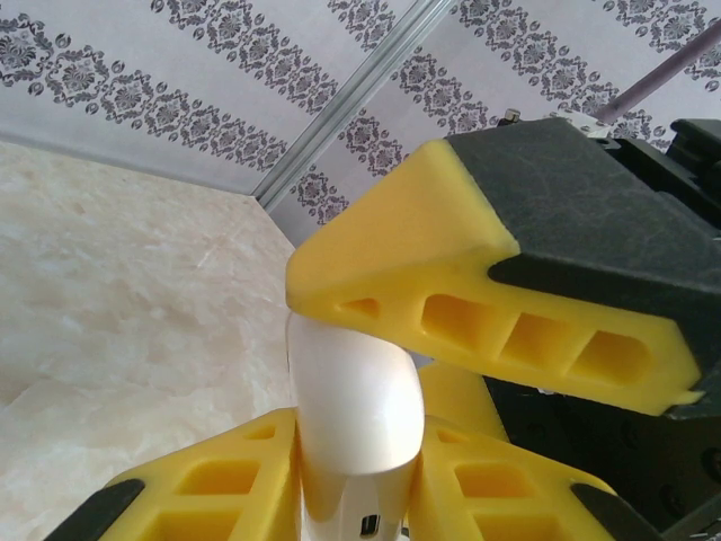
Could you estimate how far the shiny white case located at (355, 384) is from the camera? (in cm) Its depth is about 6.9 cm.
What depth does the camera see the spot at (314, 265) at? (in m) About 0.075 m.
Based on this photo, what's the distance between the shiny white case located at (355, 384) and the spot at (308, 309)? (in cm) Looks like 1.4 cm.
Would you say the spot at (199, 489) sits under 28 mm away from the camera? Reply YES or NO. NO.
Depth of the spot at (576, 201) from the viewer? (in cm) Estimated at 6.8 cm.
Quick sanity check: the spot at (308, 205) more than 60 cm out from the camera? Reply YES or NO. YES.
